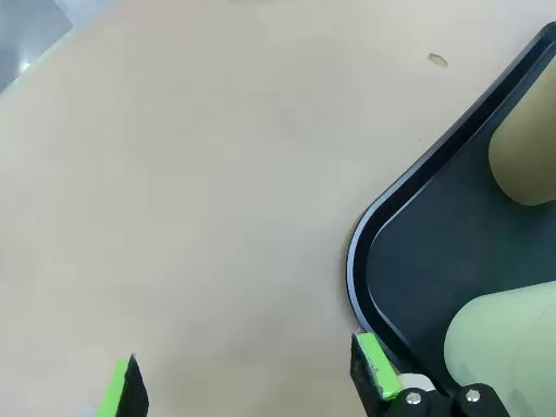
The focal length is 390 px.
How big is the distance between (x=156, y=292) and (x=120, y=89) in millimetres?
152

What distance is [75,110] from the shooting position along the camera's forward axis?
27.0 centimetres

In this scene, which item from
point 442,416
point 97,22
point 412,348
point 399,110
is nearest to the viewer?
point 442,416

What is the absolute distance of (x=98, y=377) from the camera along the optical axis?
0.235 metres

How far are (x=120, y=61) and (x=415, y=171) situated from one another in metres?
0.232

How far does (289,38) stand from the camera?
0.893 ft

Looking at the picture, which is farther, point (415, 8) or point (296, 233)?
point (415, 8)

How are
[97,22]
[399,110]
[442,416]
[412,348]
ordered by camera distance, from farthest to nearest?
[97,22] > [399,110] > [412,348] > [442,416]

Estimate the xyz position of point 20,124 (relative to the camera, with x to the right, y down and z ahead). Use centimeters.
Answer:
(-21.1, -6.9, 27.2)

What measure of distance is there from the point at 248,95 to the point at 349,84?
7.1 centimetres

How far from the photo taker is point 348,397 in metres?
0.228

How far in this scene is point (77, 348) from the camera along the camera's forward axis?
0.239 meters

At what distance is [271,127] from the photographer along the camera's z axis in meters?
0.260

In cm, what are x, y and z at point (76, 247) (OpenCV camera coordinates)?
(-14.0, 2.8, 25.1)

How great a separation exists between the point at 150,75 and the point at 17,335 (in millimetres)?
222

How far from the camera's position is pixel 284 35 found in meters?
0.273

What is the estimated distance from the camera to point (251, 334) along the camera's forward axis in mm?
237

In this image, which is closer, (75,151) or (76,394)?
(76,394)

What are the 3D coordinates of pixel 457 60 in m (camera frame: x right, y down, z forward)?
(0.137, -0.111, 0.264)

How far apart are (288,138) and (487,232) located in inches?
5.84

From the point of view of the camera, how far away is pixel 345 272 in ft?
0.790

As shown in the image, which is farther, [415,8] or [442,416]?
[415,8]

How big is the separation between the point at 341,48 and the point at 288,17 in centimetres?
4.7
